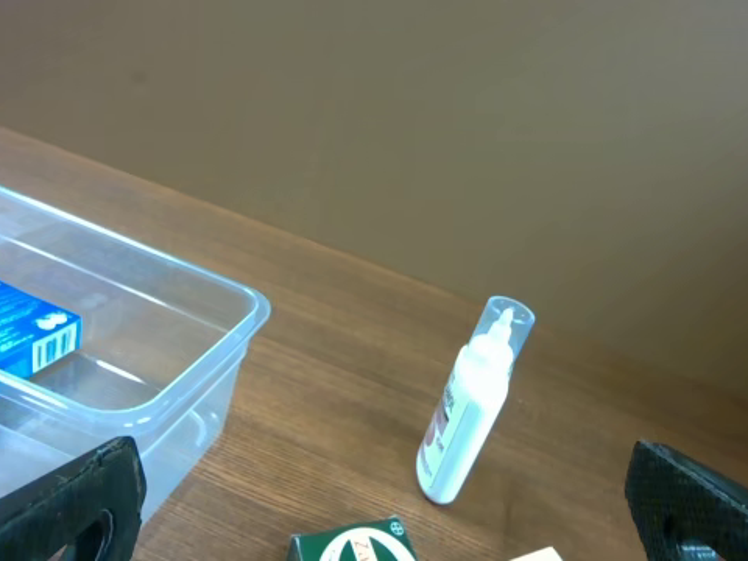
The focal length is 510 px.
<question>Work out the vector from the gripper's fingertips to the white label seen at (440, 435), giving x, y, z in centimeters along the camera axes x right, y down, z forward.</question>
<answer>(2.6, 6.5, 22.8)</answer>
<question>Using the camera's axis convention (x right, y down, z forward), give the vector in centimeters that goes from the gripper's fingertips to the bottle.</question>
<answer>(4.4, 3.4, 20.1)</answer>
